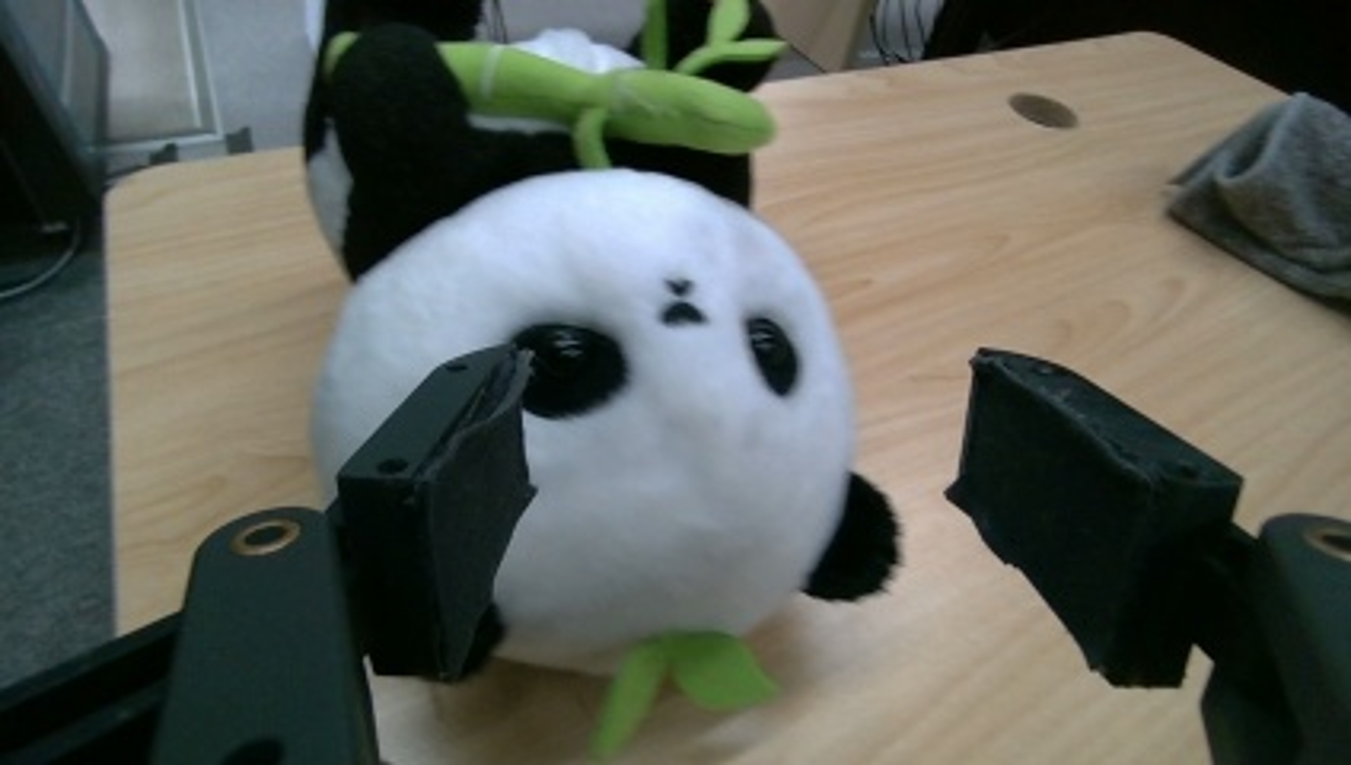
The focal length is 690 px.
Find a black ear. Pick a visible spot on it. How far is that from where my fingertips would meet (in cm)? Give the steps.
Where the fingertips would meet: at (737, 395), depth: about 11.2 cm
Black ear: at (861, 556), depth: about 18.4 cm
Forward = object depth - fingertip depth = 18.4 - 11.2 = 7.2 cm
Right of the fingertips: about 4.0 cm
Down from the fingertips: about 4.4 cm
Straight-line distance = sqrt(forward^2 + right^2 + down^2) = sqrt(7.2^2 + 4.0^2 + 4.4^2) = 9.3 cm
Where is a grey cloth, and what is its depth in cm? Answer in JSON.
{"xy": [1263, 196], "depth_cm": 35.8}
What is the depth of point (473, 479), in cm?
7.8
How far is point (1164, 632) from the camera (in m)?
0.07
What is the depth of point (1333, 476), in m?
0.28
